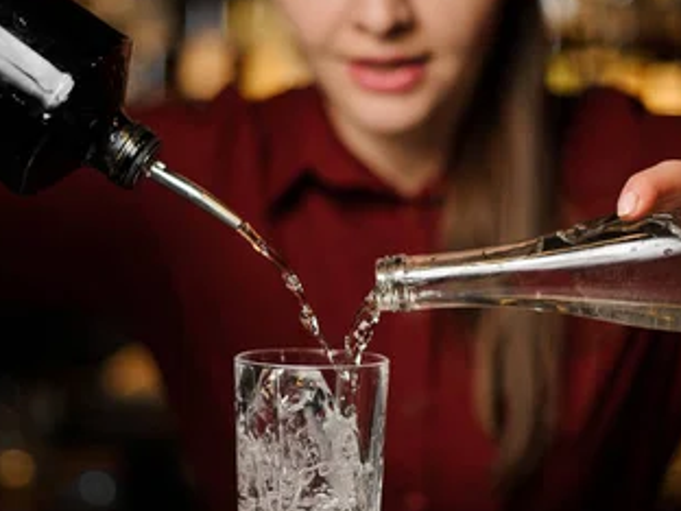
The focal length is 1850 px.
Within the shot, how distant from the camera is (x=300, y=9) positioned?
1854 mm

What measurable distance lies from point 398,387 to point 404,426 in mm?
44

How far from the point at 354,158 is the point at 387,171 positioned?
0.15 ft

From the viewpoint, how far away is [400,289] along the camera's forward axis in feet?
4.01

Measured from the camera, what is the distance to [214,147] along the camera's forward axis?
201 cm

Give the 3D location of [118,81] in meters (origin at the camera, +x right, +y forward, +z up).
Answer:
(-0.16, 1.31, 0.12)

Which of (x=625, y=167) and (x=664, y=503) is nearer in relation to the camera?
(x=625, y=167)

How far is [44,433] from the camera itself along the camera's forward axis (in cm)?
322

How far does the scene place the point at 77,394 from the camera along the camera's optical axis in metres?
3.26

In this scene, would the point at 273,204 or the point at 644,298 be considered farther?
the point at 273,204

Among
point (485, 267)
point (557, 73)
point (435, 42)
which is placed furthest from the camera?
point (557, 73)

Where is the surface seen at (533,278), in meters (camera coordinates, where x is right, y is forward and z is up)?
(0.13, 1.27, -0.02)

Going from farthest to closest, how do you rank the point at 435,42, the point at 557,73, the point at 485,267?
the point at 557,73
the point at 435,42
the point at 485,267

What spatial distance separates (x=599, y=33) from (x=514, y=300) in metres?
1.97

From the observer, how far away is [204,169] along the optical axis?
79.2 inches

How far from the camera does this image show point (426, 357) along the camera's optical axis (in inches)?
74.5

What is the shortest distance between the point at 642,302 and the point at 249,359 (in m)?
0.30

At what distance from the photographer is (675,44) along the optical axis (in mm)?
3160

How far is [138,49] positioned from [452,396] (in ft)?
4.73

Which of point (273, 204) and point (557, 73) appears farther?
point (557, 73)

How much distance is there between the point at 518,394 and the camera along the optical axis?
1858 millimetres

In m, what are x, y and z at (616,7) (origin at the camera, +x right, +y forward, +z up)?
(0.47, 3.18, 0.43)

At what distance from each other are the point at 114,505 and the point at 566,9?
1139 mm
